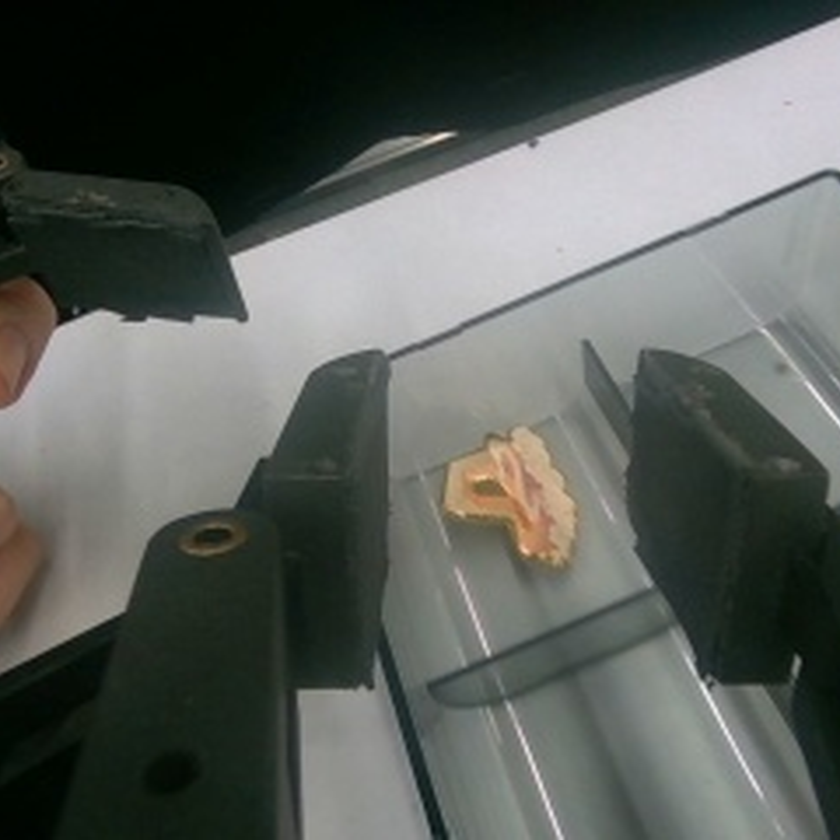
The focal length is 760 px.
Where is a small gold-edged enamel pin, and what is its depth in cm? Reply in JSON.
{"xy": [505, 488], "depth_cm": 17.6}
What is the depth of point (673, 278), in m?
0.17
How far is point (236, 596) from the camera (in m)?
0.07
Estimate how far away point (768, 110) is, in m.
0.25
